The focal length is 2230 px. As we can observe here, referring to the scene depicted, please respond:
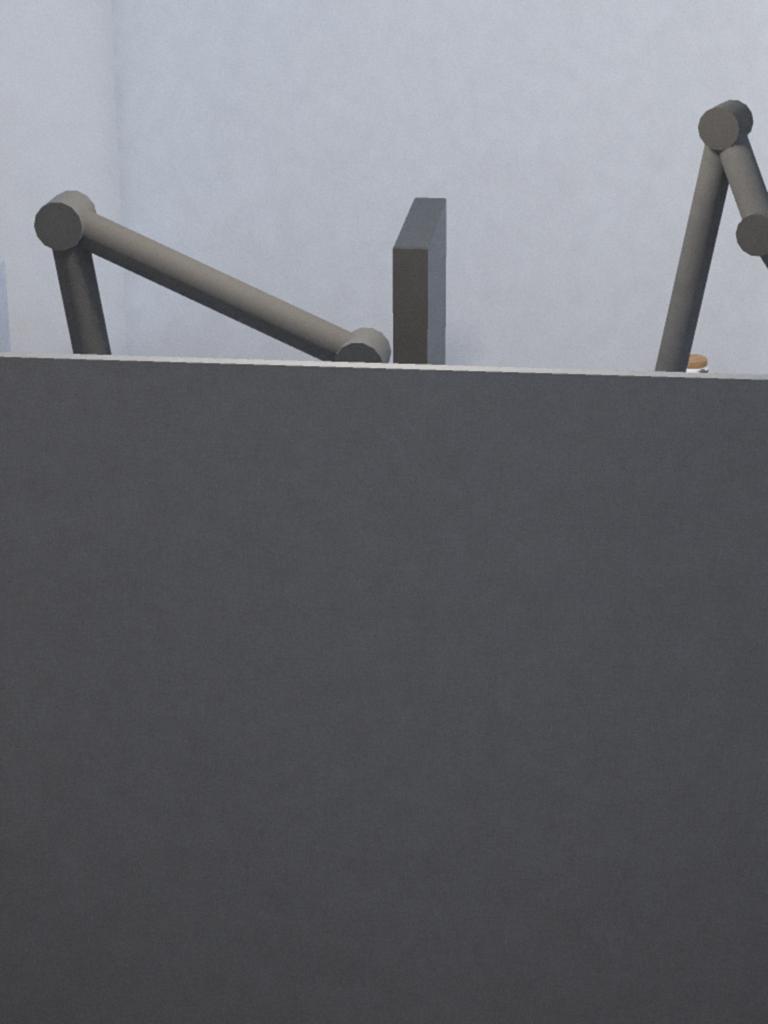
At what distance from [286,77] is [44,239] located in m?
3.496

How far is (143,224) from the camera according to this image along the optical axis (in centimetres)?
725.0

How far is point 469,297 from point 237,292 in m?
3.166

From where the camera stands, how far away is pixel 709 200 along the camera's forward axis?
3298 millimetres

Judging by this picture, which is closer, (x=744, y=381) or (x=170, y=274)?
(x=744, y=381)

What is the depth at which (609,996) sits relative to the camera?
3.001 meters

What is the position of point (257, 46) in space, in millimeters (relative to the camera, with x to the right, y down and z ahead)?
(-378, -1390, 6668)

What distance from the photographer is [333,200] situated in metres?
6.619

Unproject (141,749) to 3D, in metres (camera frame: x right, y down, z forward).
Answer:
(-0.320, 0.313, 2.946)

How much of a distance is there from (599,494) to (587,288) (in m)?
3.353

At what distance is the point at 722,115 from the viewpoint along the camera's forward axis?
127.36 inches

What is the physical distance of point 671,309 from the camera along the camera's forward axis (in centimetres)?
338.5

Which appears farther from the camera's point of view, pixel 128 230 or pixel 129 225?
pixel 129 225

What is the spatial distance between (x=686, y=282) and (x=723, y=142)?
0.224 m

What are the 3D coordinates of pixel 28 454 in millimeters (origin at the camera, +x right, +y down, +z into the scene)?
(-448, -72, 2813)

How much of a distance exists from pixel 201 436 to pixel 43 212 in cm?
62.4

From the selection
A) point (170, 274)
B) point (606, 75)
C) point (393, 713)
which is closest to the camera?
point (393, 713)

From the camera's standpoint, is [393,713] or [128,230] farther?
[128,230]

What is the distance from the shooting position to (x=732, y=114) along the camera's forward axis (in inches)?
127.08

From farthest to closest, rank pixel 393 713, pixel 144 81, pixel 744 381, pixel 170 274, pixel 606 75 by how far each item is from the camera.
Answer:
pixel 144 81, pixel 606 75, pixel 170 274, pixel 393 713, pixel 744 381

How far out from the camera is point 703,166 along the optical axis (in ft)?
10.788

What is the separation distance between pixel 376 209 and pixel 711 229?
10.698 feet

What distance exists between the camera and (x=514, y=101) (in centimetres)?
604.0
